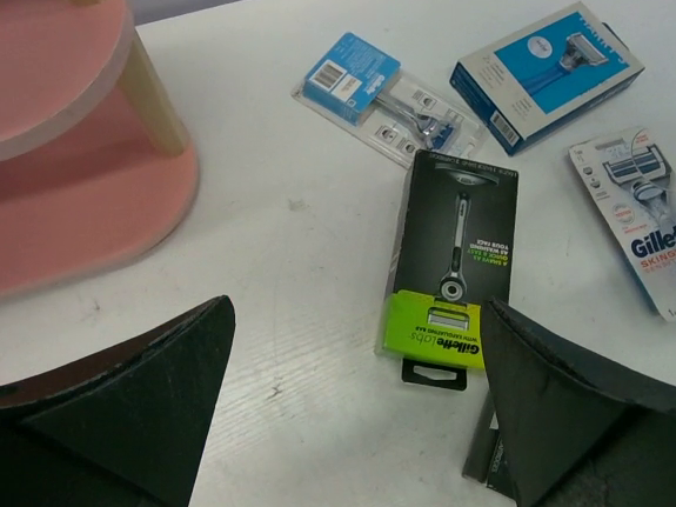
The lateral shift required before the jaws line up with the box seen at column 534, row 80 is 0.169 meters right.
Along the tool axis, the box seen at column 534, row 80 sits beyond the tool tip by 0.370 meters.
